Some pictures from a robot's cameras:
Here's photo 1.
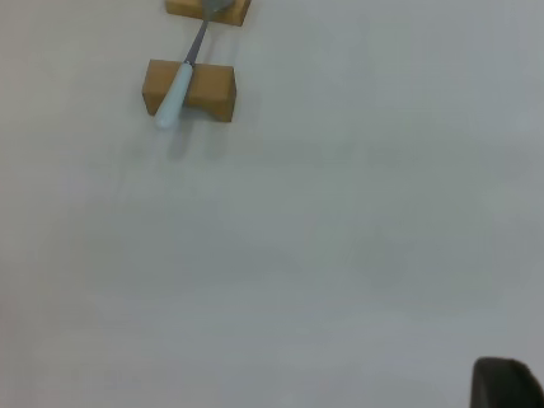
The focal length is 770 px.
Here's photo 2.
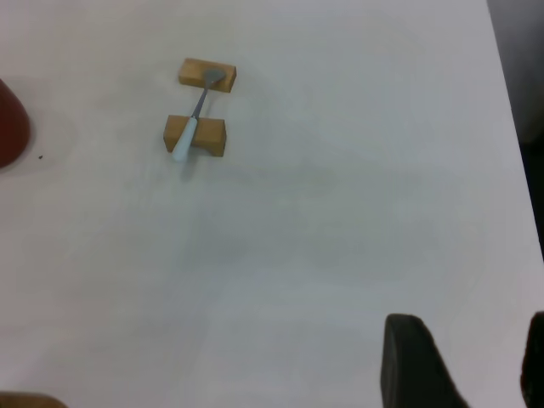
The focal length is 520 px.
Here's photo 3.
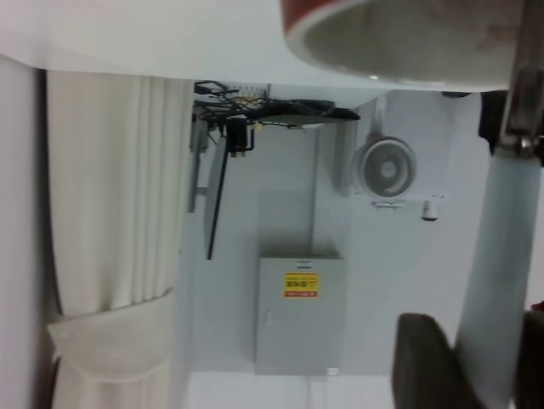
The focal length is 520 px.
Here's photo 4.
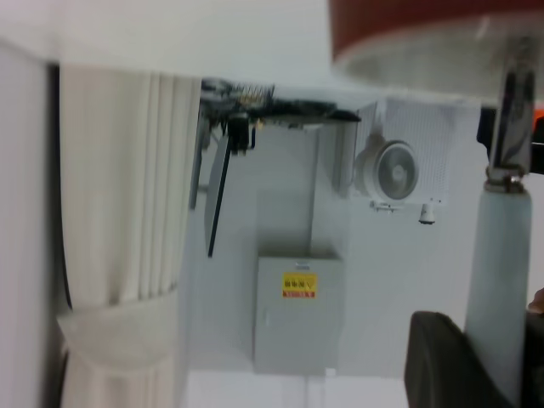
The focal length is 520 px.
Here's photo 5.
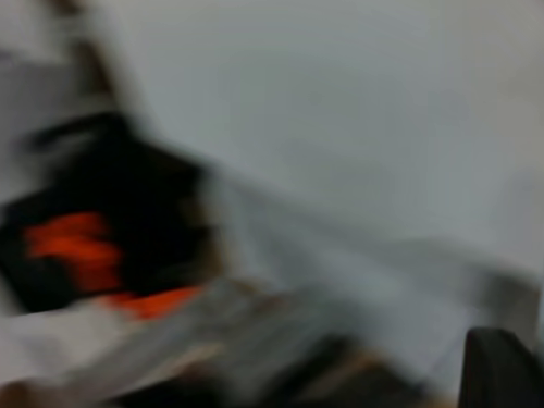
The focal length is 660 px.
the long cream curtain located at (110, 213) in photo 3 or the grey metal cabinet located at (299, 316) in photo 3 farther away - The grey metal cabinet.
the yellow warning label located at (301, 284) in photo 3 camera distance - 212.6 centimetres.
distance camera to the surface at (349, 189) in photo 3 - 210.8 centimetres.
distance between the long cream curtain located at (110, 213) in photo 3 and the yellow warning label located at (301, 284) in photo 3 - 157.3 centimetres.
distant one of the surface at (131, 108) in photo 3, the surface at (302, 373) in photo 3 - The surface at (302, 373) in photo 3.
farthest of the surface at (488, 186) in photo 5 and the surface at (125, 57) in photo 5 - The surface at (125, 57) in photo 5.
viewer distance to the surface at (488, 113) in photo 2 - 60.2 centimetres.
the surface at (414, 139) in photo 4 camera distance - 199.1 centimetres.
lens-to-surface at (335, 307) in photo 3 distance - 214.5 centimetres.
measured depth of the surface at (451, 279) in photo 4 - 218.1 centimetres.
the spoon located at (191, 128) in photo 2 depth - 54.2 centimetres.
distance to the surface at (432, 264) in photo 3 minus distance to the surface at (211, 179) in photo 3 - 80.9 centimetres.
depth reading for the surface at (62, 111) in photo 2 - 59.4 centimetres.
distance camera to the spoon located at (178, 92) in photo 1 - 53.7 centimetres.
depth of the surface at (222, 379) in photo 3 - 221.0 centimetres.
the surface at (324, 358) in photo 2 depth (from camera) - 46.3 centimetres.
